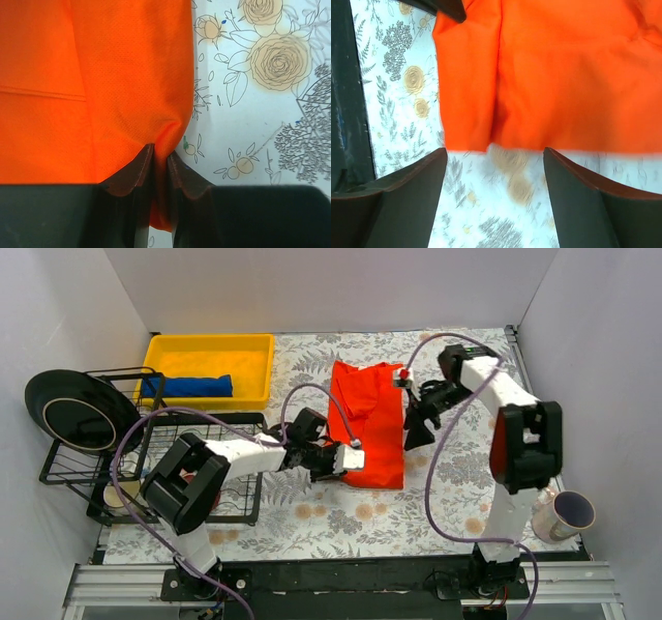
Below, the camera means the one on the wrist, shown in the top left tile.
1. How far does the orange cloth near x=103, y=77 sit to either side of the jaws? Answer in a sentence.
Measured left/right from the fingertips, the orange cloth near x=103, y=77 sits 1.4 inches left.
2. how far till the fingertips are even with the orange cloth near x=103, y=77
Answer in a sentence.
Depth-wise, along the approach, the orange cloth near x=103, y=77 lies in front of the fingers by 1.0 inches.
